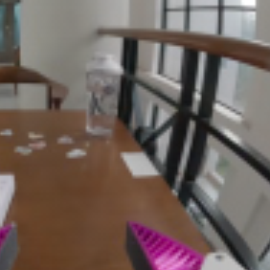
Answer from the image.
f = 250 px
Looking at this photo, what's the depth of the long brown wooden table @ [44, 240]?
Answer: approximately 305 mm
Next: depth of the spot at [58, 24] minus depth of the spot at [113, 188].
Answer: approximately 1020 mm
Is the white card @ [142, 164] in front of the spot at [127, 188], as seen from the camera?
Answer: no
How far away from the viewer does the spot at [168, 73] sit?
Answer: approximately 6009 mm
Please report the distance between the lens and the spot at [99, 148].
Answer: approximately 588 mm
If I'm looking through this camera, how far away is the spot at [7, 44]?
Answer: approximately 6497 mm
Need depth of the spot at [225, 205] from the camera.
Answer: approximately 3372 mm
